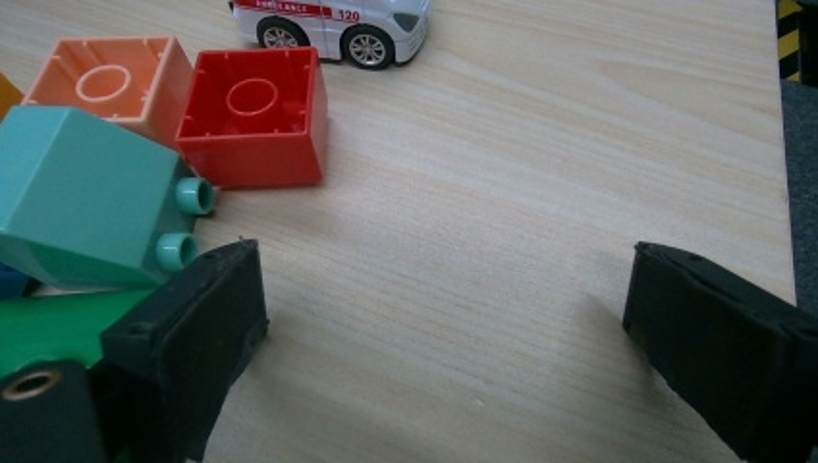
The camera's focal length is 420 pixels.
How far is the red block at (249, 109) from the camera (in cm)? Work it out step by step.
Actual size ≈ 3.6 cm
Opposite edges: (247, 51), (253, 186)
Apparent size = sqrt((253 - 247)^2 + (186 - 51)^2) = 135 px
Depth = focal length * actual size / apparent size = 420 * 3.6 / 135 = 11.2 cm
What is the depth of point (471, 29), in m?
0.152
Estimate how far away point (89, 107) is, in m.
0.104
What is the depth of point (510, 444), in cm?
8.8
